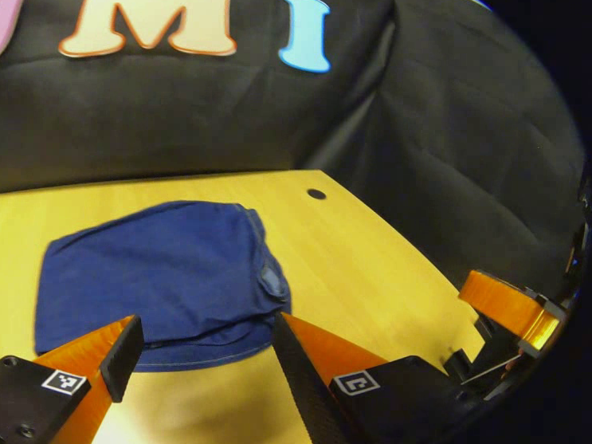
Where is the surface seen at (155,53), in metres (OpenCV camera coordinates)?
(-0.206, -0.333, 0.296)

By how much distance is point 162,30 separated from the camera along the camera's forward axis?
275 mm

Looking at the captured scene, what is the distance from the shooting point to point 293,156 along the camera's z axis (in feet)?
2.248

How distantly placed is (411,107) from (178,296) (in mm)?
901

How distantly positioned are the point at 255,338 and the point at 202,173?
0.439 meters

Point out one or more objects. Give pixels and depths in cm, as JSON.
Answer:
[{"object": "wooden table", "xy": [371, 269], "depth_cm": 48.3}, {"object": "black booth wall", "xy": [180, 125], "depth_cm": 42.5}, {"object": "blue jeans", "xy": [168, 277], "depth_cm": 28.3}]

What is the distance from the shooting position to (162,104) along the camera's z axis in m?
0.370

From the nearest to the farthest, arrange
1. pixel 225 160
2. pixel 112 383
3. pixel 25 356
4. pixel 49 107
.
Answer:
pixel 112 383 → pixel 25 356 → pixel 49 107 → pixel 225 160

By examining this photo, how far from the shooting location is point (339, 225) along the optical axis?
57.2 centimetres

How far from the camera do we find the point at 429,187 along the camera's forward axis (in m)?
0.777

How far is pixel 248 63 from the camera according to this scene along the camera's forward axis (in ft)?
1.401

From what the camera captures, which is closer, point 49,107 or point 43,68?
point 43,68

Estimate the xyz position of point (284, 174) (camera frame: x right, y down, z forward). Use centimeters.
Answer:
(-2.8, -15.2, 71.1)

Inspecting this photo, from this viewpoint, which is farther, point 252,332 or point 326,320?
point 326,320

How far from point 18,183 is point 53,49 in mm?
345

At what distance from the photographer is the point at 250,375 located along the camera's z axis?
240 millimetres

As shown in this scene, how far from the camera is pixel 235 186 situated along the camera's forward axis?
565 millimetres

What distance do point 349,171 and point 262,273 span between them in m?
0.712
